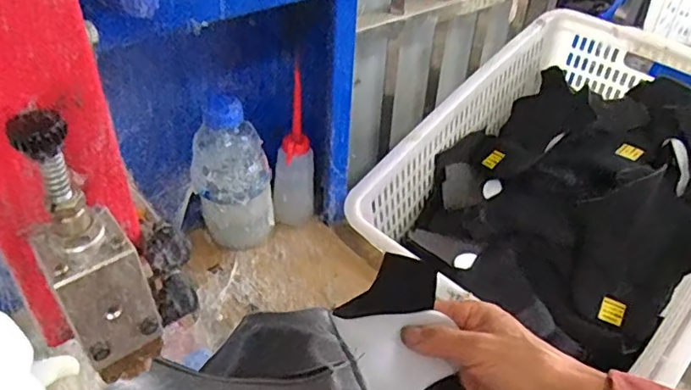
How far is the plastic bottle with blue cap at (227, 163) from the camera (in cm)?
64.1
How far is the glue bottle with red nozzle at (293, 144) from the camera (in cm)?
66.4
